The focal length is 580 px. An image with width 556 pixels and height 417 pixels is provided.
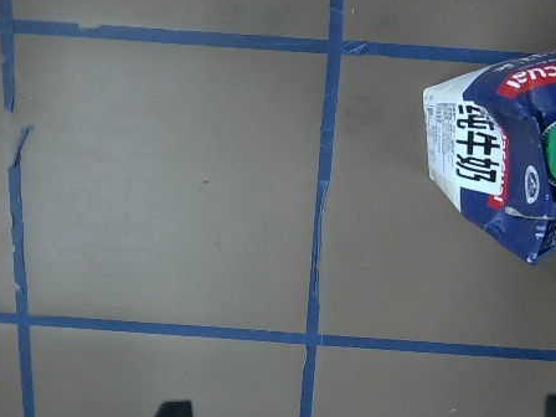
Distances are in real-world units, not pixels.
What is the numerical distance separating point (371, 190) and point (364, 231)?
3.4 centimetres

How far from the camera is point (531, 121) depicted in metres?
0.25

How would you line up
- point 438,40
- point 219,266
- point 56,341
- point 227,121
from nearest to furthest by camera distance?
1. point 438,40
2. point 227,121
3. point 219,266
4. point 56,341

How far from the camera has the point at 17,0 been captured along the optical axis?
43.6 cm

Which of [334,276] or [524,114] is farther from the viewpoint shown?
[334,276]

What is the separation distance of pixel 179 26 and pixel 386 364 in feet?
1.04

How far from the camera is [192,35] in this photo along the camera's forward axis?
430 mm

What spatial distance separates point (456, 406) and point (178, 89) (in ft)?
1.15

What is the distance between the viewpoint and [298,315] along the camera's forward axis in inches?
18.91

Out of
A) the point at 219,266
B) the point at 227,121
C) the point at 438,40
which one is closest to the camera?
the point at 438,40

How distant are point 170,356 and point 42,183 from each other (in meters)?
0.18

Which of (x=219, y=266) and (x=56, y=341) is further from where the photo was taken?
(x=56, y=341)

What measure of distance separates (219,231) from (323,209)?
8.6 centimetres

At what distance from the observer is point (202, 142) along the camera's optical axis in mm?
450

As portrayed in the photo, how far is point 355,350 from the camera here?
484 mm

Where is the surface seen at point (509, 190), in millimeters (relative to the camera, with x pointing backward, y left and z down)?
(-284, -117, -9)

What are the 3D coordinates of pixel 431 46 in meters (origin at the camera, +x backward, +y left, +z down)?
(-0.416, -0.112, -0.119)

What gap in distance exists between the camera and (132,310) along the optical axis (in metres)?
0.49

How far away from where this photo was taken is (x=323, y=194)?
1.482 ft

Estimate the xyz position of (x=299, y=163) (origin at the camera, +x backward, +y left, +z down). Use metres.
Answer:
(-0.447, -0.017, -0.035)

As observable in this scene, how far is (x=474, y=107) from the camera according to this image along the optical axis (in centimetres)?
31.2

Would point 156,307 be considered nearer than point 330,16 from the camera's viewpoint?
No

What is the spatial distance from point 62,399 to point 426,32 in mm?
431
